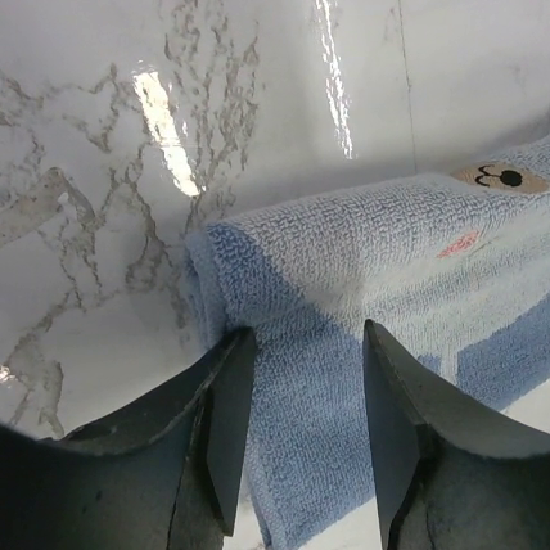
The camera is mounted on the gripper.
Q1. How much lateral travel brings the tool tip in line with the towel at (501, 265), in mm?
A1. Relative to the jaws, the side-to-side position of the towel at (501, 265) is 73 mm right.

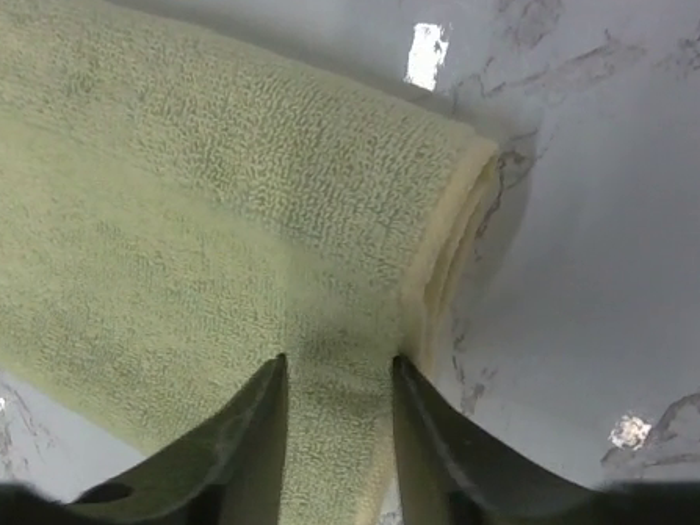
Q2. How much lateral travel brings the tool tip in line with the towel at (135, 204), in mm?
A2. Relative to the jaws, the side-to-side position of the towel at (135, 204) is 53 mm left.

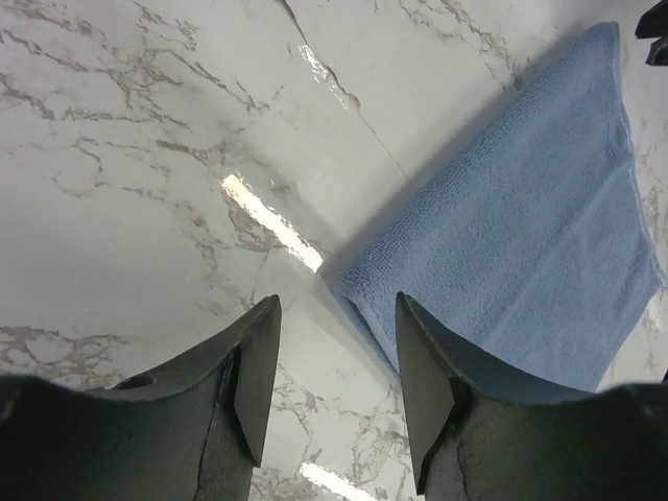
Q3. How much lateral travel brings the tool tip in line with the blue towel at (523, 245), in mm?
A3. Relative to the jaws, the side-to-side position of the blue towel at (523, 245) is 112 mm right.

